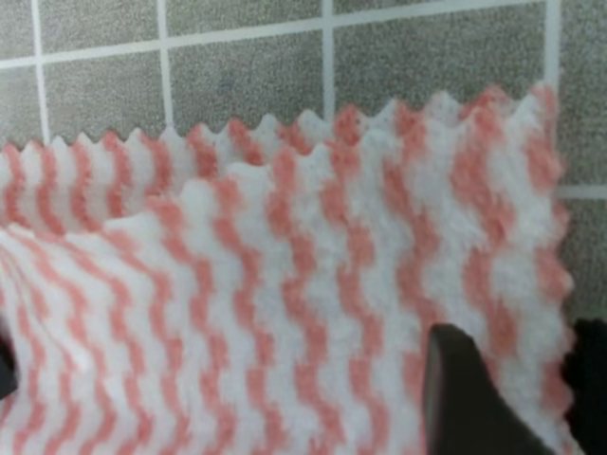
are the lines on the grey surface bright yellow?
no, the lines on the grey surface are white.
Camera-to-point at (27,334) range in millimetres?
It's roughly 192 mm from the lens.
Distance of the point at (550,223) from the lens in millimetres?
About 123 mm.
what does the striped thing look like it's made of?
it looks like it's made of soft, thin fabric.
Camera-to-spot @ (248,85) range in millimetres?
150 mm.
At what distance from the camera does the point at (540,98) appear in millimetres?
120 mm from the camera.
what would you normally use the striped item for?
wiping or drying things
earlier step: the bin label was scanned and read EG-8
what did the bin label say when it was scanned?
EG-8
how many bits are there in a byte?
eight bits
